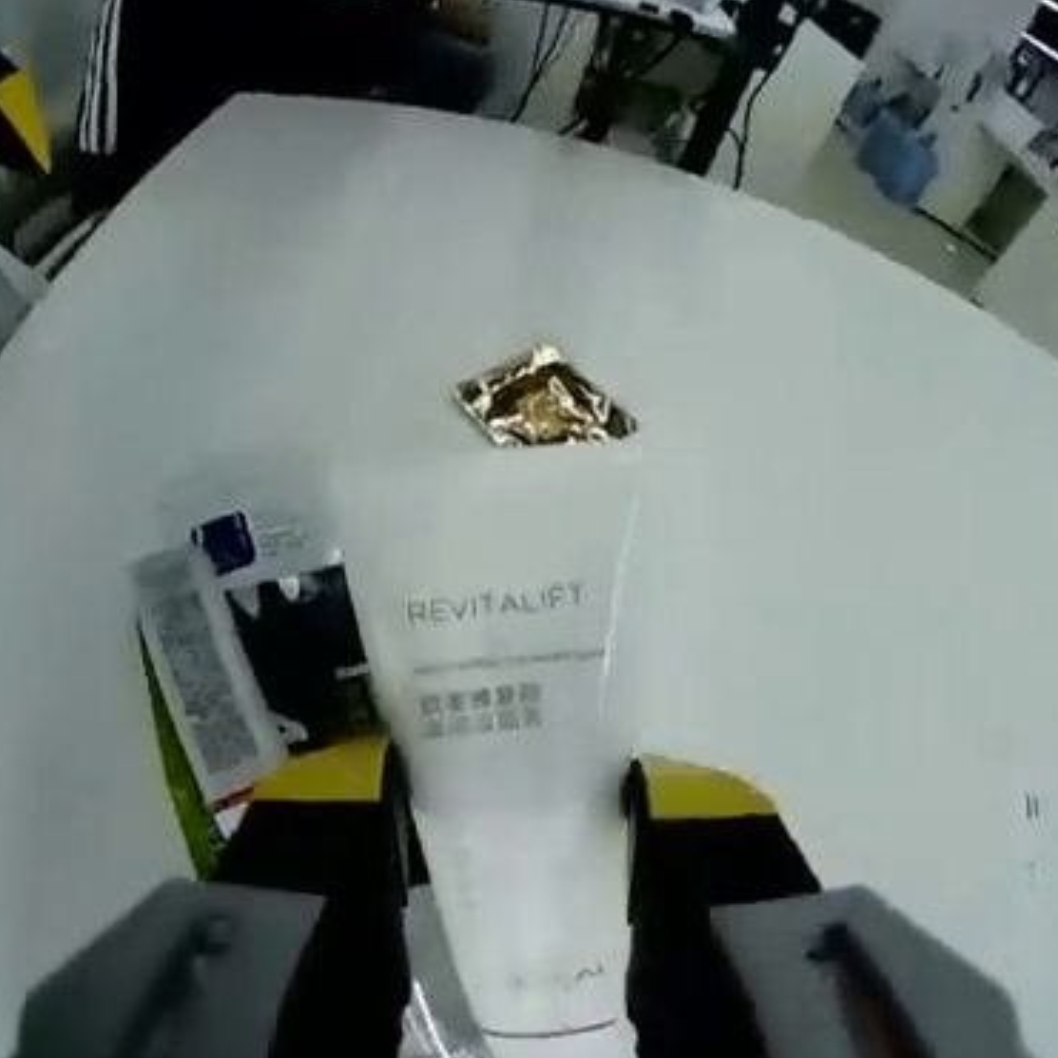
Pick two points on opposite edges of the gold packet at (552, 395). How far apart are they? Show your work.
Physical size ≈ 6.8 cm
Edge pixels: (460, 403), (602, 391)
Size in the image = sqrt((602 - 460)^2 + (403 - 391)^2) = 143 px
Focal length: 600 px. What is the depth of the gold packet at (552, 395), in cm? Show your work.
Distance = focal length * physical size / size in the image = 600 * 6.8 / 143 = 28.5 cm
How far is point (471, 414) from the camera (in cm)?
25.9
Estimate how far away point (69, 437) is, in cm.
21.0
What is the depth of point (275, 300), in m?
0.27
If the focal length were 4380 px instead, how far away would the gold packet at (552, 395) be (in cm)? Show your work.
Distance = focal length * physical size / size in the image = 4380 * 6.8 / 143 = 208.3 cm
